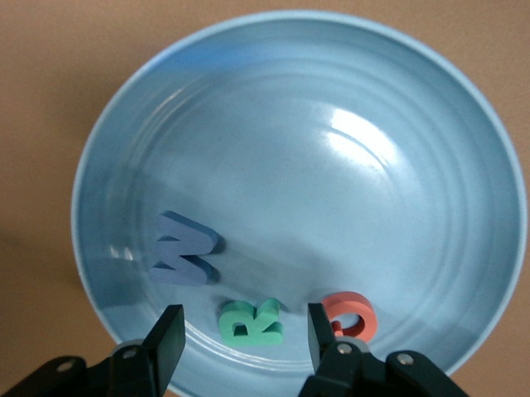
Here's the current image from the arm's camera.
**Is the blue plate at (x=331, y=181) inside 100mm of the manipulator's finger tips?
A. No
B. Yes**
B

